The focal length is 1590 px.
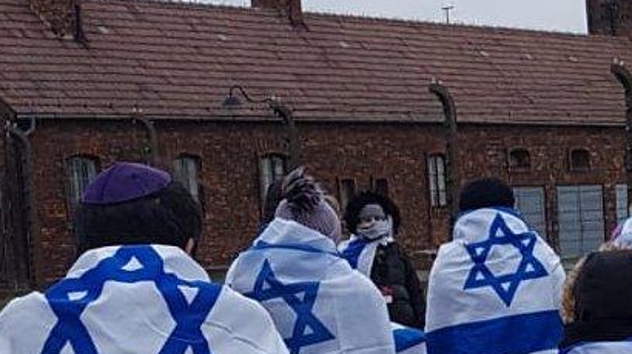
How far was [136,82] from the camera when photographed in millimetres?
32402

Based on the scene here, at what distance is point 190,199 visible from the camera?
12.9ft

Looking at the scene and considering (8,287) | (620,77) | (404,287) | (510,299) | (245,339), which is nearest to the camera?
(245,339)

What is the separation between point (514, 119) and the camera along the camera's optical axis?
38.6 m

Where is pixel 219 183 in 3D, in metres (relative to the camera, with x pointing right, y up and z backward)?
(-1.95, -0.14, -32.31)

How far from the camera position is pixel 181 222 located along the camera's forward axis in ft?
12.8

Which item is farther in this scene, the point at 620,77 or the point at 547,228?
the point at 547,228

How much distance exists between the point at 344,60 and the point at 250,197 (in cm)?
619

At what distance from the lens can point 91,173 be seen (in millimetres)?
30685

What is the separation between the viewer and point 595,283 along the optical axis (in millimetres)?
4209

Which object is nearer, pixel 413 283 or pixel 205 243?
pixel 413 283

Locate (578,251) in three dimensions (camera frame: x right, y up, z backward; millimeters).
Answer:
(6608, -1883, -39770)

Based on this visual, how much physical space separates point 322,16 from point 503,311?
32200 millimetres

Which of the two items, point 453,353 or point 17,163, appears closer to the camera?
point 453,353

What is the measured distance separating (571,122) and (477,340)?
106 feet

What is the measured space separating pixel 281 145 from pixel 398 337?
83.1 ft

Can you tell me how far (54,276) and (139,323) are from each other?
26471 millimetres

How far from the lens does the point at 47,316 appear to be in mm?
3733

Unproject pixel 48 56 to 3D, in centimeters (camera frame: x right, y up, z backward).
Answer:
(-530, 240, -3170)

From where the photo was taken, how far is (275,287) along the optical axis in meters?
6.94

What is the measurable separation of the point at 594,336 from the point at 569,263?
105ft

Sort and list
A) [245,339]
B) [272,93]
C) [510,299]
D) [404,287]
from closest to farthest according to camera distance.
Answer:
[245,339]
[510,299]
[404,287]
[272,93]

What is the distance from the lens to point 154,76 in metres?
33.1
